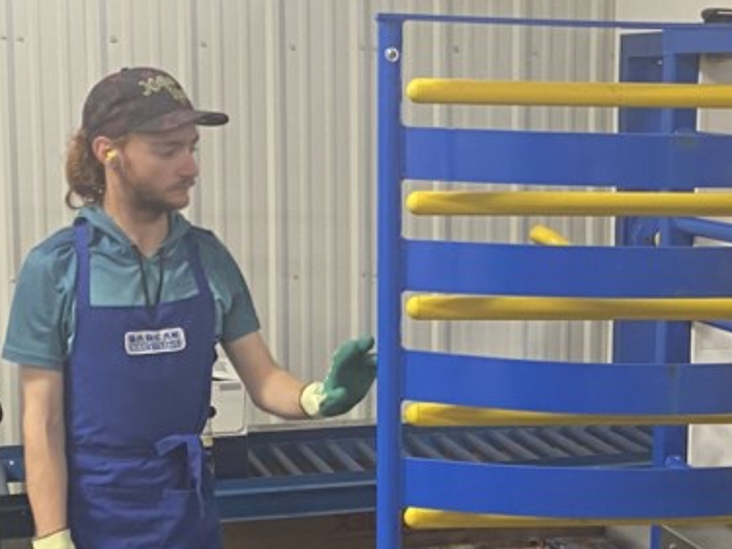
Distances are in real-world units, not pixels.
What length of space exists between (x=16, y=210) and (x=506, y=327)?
1459mm

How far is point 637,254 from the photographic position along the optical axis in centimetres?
211

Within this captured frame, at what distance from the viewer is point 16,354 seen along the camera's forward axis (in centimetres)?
348

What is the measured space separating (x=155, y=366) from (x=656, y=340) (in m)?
1.14

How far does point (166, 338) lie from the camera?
3573 millimetres

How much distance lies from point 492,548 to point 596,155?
2.57 meters

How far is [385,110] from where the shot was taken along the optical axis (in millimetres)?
2306

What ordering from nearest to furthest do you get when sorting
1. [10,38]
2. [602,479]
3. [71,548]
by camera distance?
1. [602,479]
2. [71,548]
3. [10,38]

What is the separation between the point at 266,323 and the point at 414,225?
52 cm

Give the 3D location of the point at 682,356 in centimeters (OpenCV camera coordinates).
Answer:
(60, 15, 295)

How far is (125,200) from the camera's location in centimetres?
362

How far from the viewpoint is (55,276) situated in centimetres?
350

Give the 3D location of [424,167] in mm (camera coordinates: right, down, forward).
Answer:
(82, -148, 2213)

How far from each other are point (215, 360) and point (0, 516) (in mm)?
703

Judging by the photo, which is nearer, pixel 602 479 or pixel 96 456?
pixel 602 479

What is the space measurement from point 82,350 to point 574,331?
1.88m

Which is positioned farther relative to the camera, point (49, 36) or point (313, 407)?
point (49, 36)

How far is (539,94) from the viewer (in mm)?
2172

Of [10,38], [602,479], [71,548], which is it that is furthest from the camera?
[10,38]

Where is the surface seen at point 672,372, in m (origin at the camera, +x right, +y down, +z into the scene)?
(0.42, 0.13, 2.12)

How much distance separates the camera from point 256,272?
462 centimetres

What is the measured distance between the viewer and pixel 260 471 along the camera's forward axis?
176 inches
